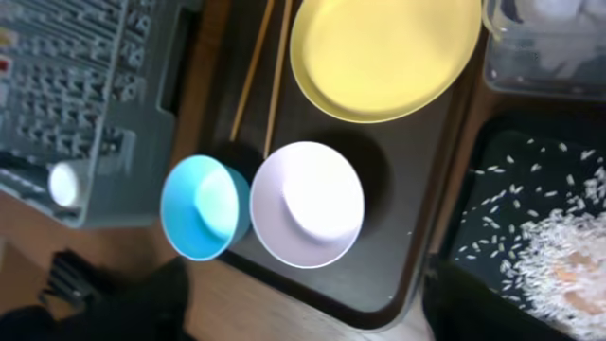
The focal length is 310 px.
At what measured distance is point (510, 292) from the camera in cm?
25.2

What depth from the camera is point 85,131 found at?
0.512 m

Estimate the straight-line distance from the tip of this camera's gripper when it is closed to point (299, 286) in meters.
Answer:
0.261

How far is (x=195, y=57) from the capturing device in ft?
1.435

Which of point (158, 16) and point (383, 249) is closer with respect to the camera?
point (383, 249)

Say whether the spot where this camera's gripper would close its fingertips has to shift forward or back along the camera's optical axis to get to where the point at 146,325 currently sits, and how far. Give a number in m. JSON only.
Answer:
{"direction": "back", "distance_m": 0.022}

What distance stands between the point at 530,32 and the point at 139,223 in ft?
1.631

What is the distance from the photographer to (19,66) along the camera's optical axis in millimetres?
626

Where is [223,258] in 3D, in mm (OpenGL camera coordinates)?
(-96, -112, -387)

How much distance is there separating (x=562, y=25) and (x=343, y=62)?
0.182 metres

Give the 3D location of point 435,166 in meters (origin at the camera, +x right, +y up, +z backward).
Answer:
(0.125, 0.003, -0.284)

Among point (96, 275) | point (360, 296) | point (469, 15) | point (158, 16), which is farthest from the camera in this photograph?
point (96, 275)

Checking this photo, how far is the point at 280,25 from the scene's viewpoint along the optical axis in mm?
372

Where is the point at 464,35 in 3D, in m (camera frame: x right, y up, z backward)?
(0.147, 0.119, -0.272)

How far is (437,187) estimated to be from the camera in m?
0.282

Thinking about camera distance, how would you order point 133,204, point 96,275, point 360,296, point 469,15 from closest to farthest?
point 469,15
point 360,296
point 133,204
point 96,275

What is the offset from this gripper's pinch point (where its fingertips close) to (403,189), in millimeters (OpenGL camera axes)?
(100, 15, -201)

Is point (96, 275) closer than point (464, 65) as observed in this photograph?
No

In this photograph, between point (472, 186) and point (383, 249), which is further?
point (383, 249)

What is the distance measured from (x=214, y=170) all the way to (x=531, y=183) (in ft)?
1.074

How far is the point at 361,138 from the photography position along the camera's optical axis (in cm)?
31.8

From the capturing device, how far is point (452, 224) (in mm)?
275

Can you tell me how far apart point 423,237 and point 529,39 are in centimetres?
18.5

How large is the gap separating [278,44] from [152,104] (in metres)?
0.187

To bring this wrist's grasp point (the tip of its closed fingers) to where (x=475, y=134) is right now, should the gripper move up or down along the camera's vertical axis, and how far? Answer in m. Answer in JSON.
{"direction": "up", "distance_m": 0.065}

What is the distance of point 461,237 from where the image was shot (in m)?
0.271

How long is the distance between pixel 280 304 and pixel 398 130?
9.13 inches
